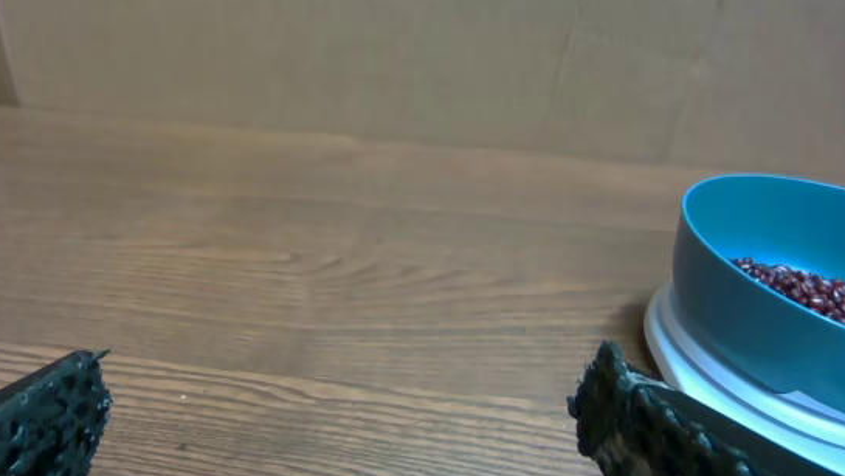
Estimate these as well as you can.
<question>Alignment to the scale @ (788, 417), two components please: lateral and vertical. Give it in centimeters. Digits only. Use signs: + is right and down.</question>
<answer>(22.1, 13.7)</answer>
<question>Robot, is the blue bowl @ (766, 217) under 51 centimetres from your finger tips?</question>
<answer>Yep</answer>
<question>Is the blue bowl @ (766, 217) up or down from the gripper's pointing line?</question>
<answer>down</answer>
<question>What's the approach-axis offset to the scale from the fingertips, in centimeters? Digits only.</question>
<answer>10.9</answer>
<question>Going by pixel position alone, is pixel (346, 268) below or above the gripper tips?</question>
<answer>Above</answer>
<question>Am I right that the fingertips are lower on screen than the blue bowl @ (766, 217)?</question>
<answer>Yep</answer>
